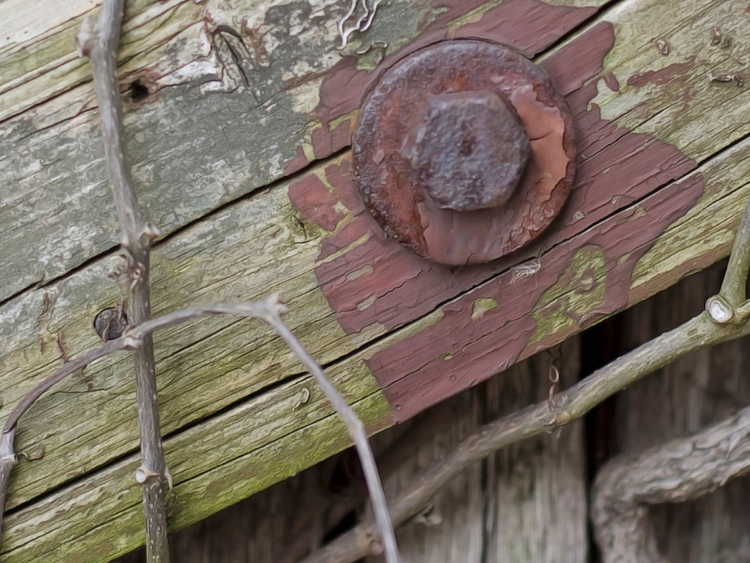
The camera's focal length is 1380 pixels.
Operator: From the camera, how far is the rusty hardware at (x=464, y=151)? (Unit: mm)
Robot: That's 269 mm.
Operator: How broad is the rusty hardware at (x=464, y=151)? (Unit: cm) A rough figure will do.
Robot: I'd estimate 4 cm.
